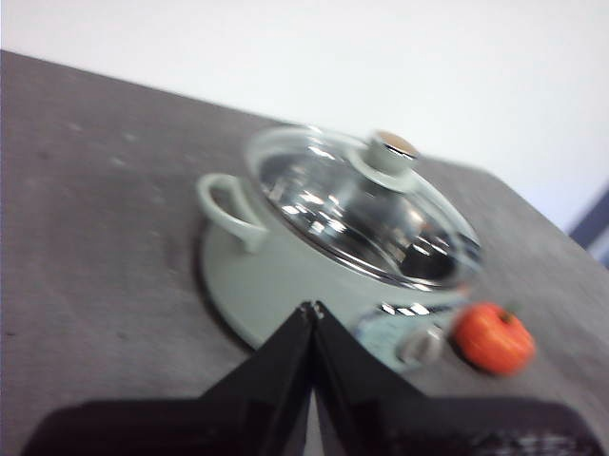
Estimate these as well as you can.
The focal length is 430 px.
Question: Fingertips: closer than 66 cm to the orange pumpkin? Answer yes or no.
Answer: Yes.

